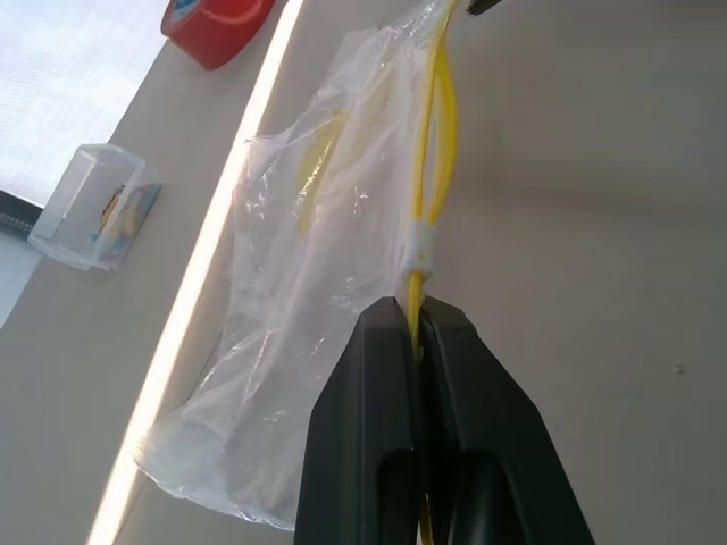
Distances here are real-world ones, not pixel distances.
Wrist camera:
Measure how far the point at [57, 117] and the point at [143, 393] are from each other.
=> 635 millimetres
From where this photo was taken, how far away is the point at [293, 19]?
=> 359 millimetres
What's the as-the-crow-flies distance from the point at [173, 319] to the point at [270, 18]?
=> 273 millimetres
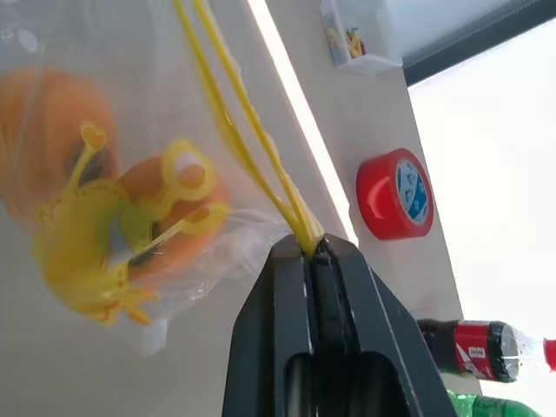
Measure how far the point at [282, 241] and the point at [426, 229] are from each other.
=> 394 millimetres
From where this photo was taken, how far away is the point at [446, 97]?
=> 787 millimetres
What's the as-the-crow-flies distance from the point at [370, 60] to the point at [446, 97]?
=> 458 millimetres
